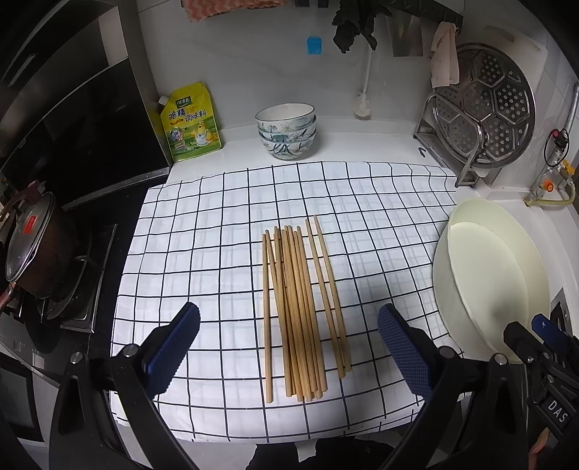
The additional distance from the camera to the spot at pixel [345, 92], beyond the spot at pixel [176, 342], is 13.8 inches.
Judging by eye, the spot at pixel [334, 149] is 18.5 inches from the camera.
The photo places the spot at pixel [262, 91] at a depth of 16.2 inches.
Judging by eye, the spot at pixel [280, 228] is 13.7 inches from the camera.
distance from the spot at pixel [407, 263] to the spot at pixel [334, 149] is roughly 12.0 inches
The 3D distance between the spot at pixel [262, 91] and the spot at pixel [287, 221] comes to 12.4 inches.
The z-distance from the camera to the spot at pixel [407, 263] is 12.2 inches.
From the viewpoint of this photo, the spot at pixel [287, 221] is 14.0 inches away.
